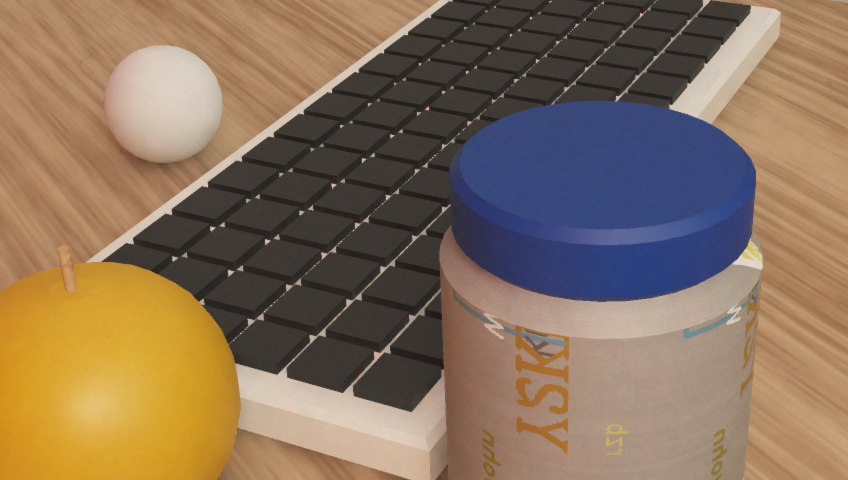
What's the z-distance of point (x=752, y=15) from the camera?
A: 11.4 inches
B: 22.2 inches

B: 22.2 inches

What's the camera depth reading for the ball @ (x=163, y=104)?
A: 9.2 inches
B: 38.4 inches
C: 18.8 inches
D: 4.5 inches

C: 18.8 inches

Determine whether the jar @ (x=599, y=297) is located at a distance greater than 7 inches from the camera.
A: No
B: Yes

B: Yes

